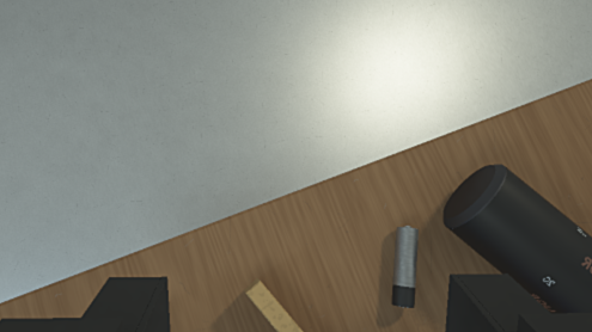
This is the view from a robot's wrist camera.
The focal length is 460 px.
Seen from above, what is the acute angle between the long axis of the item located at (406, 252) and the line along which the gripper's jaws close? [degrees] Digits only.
82
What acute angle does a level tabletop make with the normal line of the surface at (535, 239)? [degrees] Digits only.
72
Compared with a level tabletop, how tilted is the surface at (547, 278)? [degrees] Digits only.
47
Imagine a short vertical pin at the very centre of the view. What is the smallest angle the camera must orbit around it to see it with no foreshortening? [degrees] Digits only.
76
